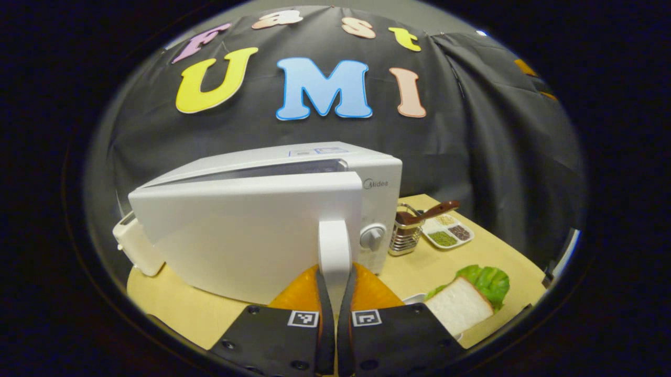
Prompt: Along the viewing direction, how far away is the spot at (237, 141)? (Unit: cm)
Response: around 46.5cm

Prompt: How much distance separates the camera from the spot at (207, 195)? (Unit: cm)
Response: around 11.3cm

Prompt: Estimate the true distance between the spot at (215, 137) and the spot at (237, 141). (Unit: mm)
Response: around 87mm

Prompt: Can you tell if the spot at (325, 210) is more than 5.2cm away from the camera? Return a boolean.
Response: true

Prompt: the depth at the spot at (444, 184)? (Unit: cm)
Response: around 68.4cm

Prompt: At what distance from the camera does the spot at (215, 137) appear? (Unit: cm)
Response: around 43.0cm

